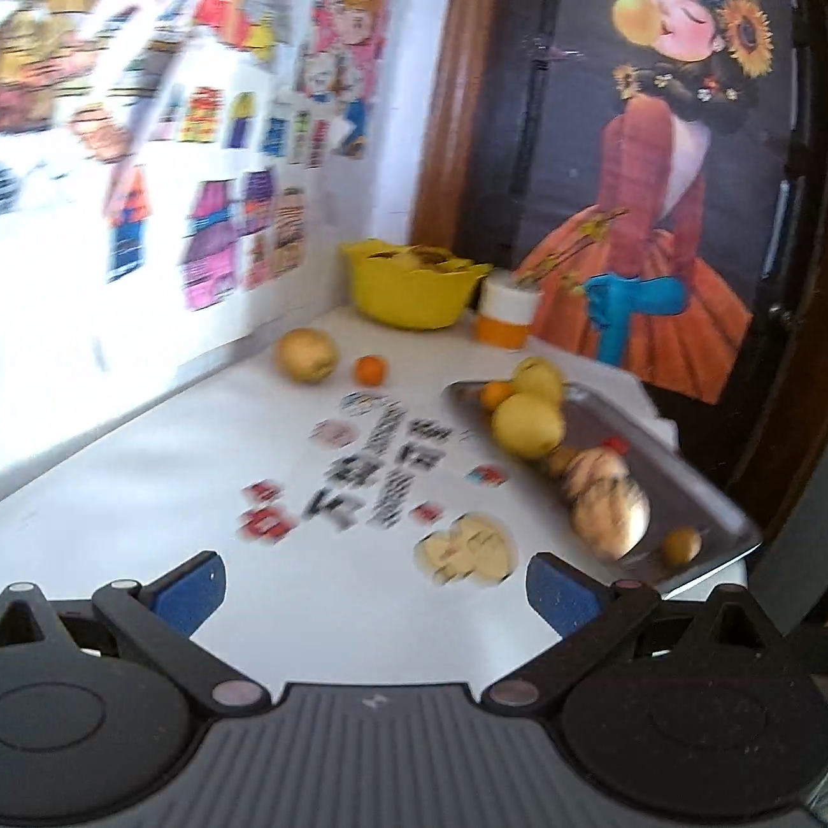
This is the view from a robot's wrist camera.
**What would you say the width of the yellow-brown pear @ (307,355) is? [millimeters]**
63 mm

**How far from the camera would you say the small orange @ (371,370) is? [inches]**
18.1 in

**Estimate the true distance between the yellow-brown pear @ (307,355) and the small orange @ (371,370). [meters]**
0.069 m

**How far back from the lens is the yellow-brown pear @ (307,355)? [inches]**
16.7 in

